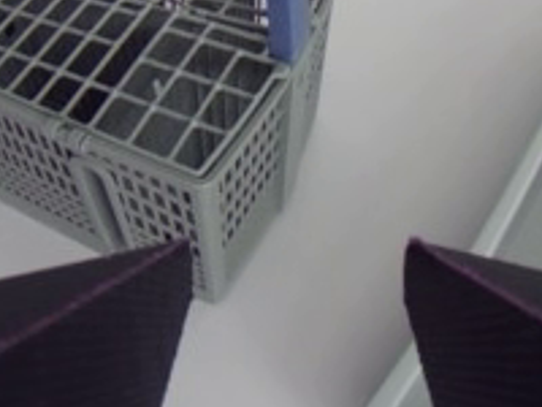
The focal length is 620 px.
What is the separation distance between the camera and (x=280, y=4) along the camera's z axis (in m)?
0.217

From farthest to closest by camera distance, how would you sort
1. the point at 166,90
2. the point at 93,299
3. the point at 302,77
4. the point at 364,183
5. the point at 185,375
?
the point at 364,183
the point at 185,375
the point at 302,77
the point at 166,90
the point at 93,299

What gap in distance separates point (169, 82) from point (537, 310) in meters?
0.188

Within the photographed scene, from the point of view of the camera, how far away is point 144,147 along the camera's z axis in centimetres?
23.1

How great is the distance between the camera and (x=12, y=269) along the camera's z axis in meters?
0.318

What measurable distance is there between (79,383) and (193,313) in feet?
0.772

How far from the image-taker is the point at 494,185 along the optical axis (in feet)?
1.157

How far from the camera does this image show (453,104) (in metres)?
0.386

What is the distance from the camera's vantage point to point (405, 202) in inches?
13.69

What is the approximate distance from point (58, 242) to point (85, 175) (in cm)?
9.8

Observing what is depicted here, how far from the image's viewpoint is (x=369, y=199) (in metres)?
0.348

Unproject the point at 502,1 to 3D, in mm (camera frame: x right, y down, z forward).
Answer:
(183, -155, 443)

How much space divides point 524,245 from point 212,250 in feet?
0.592

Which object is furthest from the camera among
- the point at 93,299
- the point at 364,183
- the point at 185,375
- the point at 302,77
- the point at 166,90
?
the point at 364,183

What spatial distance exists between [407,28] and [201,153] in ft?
0.824

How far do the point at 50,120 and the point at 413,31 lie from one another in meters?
0.287

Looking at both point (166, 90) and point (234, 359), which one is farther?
point (234, 359)

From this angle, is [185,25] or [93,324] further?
[185,25]

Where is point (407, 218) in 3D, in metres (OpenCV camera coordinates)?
(0.076, 0.009, 0.341)

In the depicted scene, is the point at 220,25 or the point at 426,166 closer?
the point at 220,25

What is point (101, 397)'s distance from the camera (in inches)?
3.37

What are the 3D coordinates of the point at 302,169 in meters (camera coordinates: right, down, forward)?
(0.018, -0.020, 0.359)

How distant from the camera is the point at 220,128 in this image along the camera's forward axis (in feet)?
0.786
